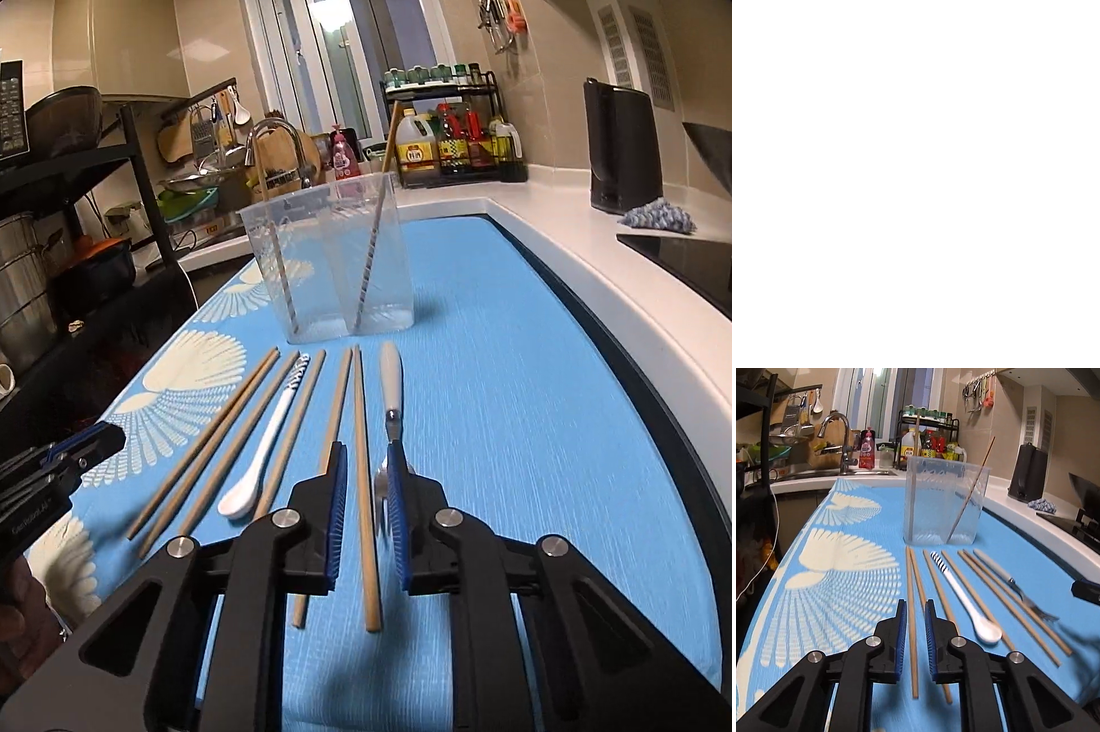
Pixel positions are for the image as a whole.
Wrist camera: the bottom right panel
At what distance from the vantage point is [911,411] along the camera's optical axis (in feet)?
3.131

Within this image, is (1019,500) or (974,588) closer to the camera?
(974,588)

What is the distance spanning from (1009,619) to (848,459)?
3.752 feet

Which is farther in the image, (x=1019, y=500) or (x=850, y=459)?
(x=850, y=459)

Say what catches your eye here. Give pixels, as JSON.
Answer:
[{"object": "clear container", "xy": [944, 504]}]

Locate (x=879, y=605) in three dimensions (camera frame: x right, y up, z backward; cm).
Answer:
(-4.2, -6.1, -19.8)

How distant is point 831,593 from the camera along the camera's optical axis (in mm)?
198

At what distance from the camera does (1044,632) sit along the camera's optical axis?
17.3 cm

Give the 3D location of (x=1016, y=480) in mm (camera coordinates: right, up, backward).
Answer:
(400, 288, -666)

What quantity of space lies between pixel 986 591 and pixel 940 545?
0.448 ft

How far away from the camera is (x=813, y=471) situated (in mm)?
1037

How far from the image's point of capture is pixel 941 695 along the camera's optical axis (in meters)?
0.114

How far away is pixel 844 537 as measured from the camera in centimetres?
32.1

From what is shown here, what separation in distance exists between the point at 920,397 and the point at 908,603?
1.492m

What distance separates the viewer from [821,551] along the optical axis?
26.6 cm

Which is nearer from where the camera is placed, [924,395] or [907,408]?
[907,408]

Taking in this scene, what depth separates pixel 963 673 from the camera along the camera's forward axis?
0.059 m

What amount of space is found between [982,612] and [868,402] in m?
1.468
